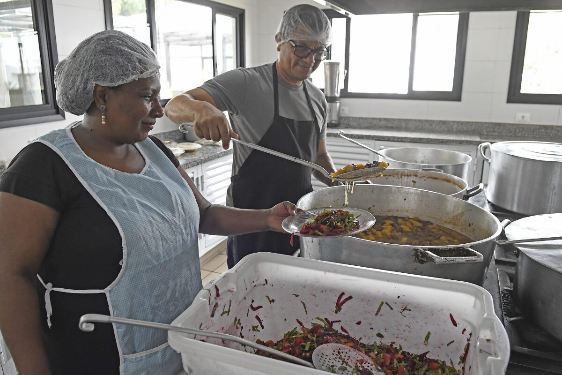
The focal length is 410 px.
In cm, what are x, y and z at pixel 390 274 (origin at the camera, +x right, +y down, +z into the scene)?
(28, 22, 102)

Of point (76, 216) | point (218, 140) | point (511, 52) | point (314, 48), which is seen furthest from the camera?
point (511, 52)

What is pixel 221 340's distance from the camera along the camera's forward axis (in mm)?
986

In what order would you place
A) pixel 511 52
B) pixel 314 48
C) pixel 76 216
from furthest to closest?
pixel 511 52 > pixel 314 48 > pixel 76 216

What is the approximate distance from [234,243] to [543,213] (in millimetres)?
1452

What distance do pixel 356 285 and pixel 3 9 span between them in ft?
8.15

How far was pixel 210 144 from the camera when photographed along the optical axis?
375 centimetres

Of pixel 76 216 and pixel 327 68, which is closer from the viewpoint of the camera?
pixel 76 216

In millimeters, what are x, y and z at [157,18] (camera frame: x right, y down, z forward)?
(-1058, -1451, 3482)

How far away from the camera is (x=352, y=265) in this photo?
3.68ft

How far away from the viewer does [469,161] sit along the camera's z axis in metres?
2.21

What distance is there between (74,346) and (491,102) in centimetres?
432

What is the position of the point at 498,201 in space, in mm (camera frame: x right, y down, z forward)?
(1109, 73, 2070)

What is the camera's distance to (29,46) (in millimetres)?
2447

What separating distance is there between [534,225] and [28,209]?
1.38m

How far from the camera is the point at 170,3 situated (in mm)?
3602

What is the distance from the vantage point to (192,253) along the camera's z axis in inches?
48.5

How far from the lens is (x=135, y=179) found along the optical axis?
1096 millimetres

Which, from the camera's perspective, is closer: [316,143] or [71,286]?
[71,286]

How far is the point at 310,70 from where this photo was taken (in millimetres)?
1933

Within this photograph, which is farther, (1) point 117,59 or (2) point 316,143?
(2) point 316,143

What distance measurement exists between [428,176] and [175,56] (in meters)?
2.76

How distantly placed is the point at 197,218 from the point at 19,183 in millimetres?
503
